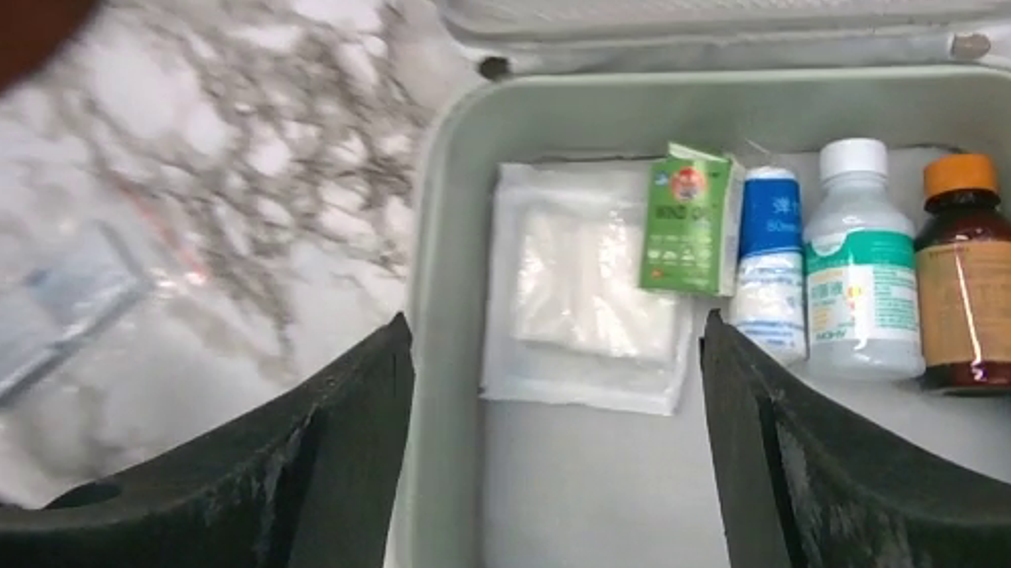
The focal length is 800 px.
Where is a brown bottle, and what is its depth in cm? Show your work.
Position in the image: (973, 256)
Edge pixels: (965, 154), (985, 394)
Apparent size = sqrt((985 - 965)^2 + (394 - 154)^2) = 241 px
Actual size: about 10.0 cm
Depth = focal length * actual size / apparent size = 800 * 10.0 / 241 = 33.2 cm
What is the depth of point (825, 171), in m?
0.348
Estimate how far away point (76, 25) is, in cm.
45.5
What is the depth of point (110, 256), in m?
0.407
